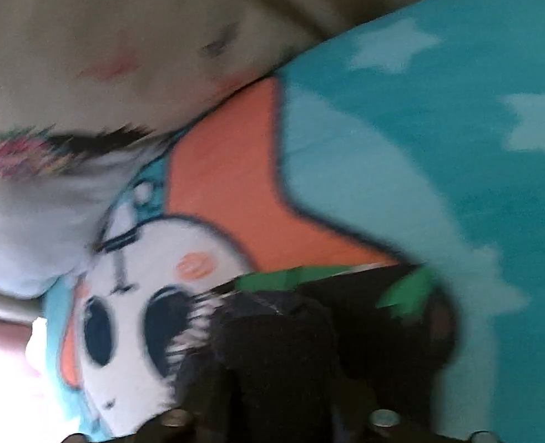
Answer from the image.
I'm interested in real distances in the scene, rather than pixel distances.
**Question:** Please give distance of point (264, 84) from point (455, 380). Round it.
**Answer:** 25cm

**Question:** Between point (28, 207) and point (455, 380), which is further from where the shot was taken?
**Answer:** point (28, 207)

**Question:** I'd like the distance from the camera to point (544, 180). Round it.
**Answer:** 13cm

